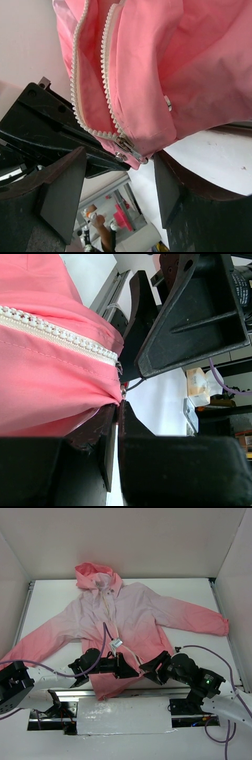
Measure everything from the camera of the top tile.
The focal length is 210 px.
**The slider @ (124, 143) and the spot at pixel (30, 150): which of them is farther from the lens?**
the spot at pixel (30, 150)

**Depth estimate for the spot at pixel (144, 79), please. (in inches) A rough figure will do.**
about 5in

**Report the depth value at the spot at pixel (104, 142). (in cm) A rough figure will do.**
about 16cm

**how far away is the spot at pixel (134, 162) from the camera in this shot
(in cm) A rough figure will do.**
about 15cm

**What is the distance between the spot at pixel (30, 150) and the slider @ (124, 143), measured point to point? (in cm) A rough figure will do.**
about 12cm

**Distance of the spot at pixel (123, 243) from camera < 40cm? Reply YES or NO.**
NO

